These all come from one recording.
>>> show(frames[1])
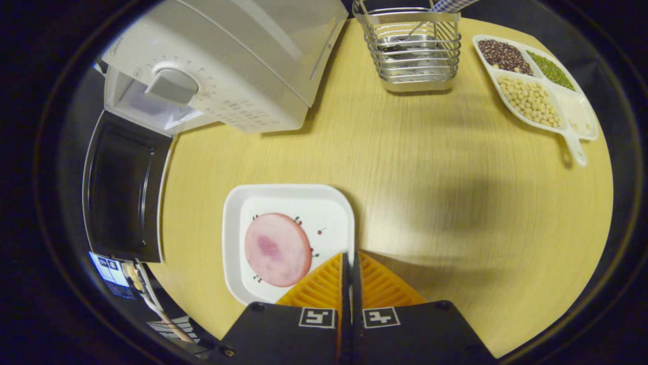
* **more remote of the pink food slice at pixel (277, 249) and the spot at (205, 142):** the spot at (205, 142)
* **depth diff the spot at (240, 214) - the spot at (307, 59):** 4.6 cm
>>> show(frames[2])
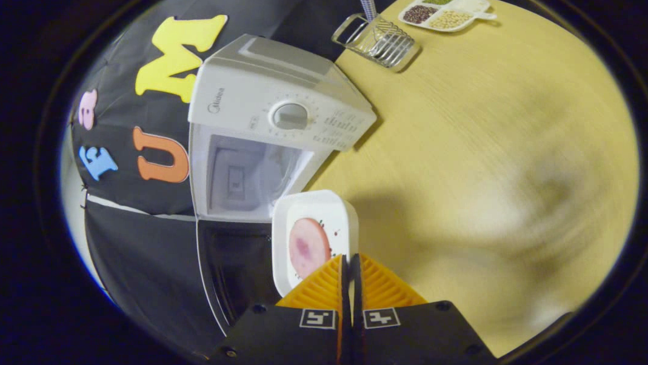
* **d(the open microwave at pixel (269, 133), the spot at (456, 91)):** 23.3 cm
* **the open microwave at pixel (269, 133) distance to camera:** 22.5 cm
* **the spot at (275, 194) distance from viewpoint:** 47.0 cm
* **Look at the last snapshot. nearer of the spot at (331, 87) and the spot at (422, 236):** the spot at (422, 236)
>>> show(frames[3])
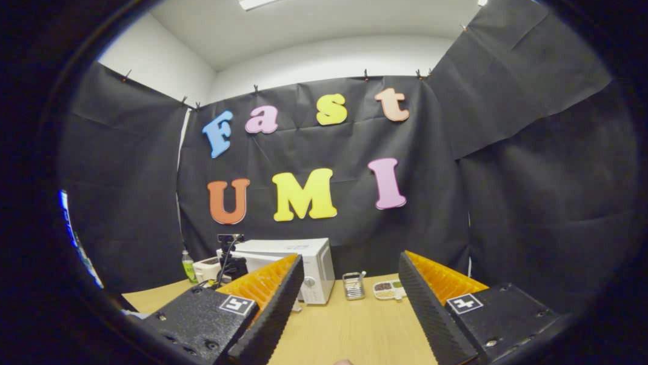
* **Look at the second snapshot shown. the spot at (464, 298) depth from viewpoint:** 12.5 cm
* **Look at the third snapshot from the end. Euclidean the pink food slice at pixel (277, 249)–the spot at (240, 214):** 6.6 cm
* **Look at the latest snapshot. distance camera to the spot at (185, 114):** 114.9 cm
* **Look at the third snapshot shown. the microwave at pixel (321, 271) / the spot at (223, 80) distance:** 255.3 cm
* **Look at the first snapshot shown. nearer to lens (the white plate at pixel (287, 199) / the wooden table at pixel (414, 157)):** the wooden table
